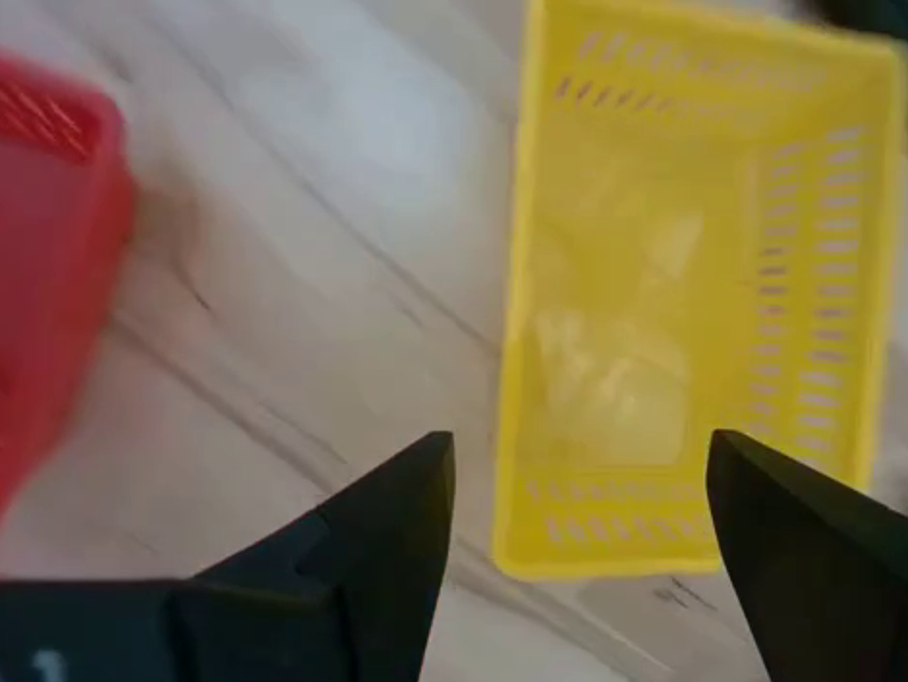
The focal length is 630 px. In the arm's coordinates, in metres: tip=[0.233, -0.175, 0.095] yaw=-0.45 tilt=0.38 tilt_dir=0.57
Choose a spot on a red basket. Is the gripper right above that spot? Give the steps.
Red basket: pixel (12, 170)
Going straight down, the gripper lands at: (525, 417)
Offset right in the picture ≈ -0.138 m
Offset up in the picture ≈ 0.068 m
Picture right, in the arm's axes = (cos(yaw), sin(yaw)) = (cos(-0.45), sin(-0.45)) = (0.900, -0.435)
Picture up, in the arm's axes = (-sin(yaw), cos(yaw)) = (0.435, 0.900)
Move = offset right × picture right + offset up × picture up = -0.138 × (0.900, -0.435) + 0.068 × (0.435, 0.900) = (-0.095, 0.121) m
Target = tip + move = (0.233, -0.175) + (-0.095, 0.121) = (0.138, -0.054) m
Distance to move = √((-0.095)² + 0.121²) = 0.154 m
Lined up (within 0.02 m)? 0.154 ≥ 0.02, so no
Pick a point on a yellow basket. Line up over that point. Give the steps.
Yellow basket: pixel (717, 124)
Going straight down, the gripper lands at: (525, 417)
Offset right in the picture ≈ 0.074 m
Offset up in the picture ≈ 0.090 m
Picture right, in the arm's axes = (cos(yaw), sin(yaw)) = (cos(-0.45), sin(-0.45)) = (0.900, -0.435)
Picture up, in the arm's axes = (-sin(yaw), cos(yaw)) = (0.435, 0.900)
Move = offset right × picture right + offset up × picture up = 0.074 × (0.900, -0.435) + 0.090 × (0.435, 0.900) = (0.106, 0.049) m
Target = tip + move = (0.233, -0.175) + (0.106, 0.049) = (0.339, -0.126) m
Distance to move = √(0.106² + 0.049²) = 0.117 m
Lined up before the move (within 0.02 m)? 0.117 ≥ 0.02, so no
